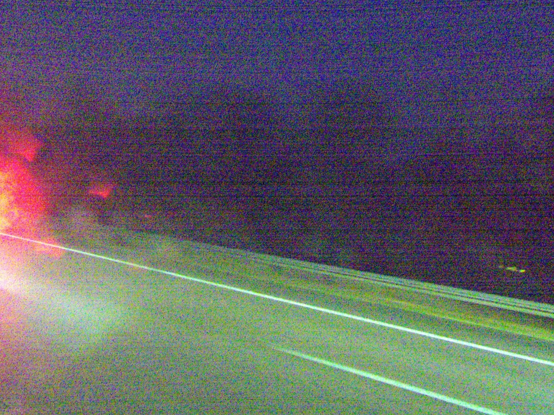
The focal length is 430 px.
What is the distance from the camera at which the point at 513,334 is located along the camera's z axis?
33.8 ft

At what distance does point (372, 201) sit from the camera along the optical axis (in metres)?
19.9

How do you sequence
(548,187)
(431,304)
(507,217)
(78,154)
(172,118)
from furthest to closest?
(78,154), (172,118), (507,217), (548,187), (431,304)

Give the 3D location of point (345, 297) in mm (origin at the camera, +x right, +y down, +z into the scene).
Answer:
(1961, 2496, 12270)

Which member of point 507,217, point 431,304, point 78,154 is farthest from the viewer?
point 78,154

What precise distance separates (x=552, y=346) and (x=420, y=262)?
8.13 meters

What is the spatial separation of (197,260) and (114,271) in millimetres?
5075

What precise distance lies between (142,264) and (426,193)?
11.4m

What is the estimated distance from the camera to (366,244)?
2028cm

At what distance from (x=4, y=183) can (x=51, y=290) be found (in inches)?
1266

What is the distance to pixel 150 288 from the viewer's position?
29.3 ft

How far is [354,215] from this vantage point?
1871 cm

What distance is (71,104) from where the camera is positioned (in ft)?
97.2

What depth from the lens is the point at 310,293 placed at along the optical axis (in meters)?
12.3

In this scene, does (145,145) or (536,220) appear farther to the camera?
(145,145)

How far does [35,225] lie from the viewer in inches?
870

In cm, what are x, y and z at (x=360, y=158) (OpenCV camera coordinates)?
(335, -188, 1763)

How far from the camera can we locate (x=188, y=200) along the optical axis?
24701 millimetres

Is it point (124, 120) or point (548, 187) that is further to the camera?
point (124, 120)

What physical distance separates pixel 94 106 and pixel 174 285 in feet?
80.5

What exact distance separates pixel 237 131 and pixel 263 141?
1.84 m

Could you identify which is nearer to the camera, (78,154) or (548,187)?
(548,187)

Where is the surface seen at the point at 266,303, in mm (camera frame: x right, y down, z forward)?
(-224, 2052, 9475)
